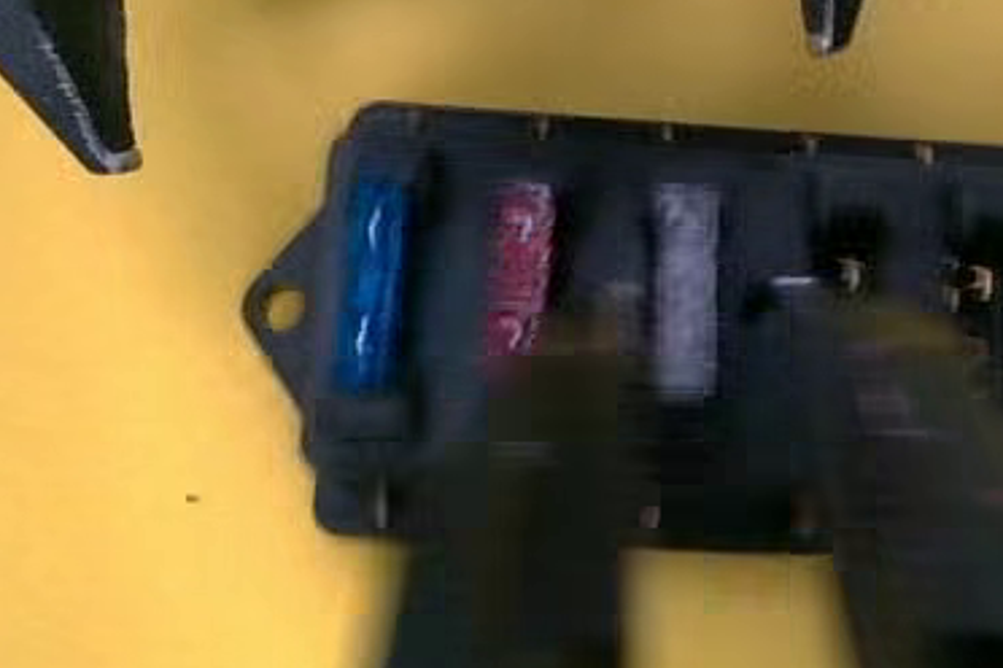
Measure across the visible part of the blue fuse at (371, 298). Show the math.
Actual span: about 2.2 cm
Endpoints: (364, 391), (382, 179)
Span in the image = sqrt((382 - 364)^2 + (391 - 179)^2) = 213 px
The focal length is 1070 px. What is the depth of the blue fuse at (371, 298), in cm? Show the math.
Distance = focal length * actual span / span in the image = 1070 * 2.2 / 213 = 11.1 cm
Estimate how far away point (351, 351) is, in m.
0.111
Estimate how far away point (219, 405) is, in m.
0.128
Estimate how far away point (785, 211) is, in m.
0.119
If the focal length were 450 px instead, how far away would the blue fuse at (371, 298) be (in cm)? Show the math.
Distance = focal length * actual span / span in the image = 450 * 2.2 / 213 = 4.6 cm
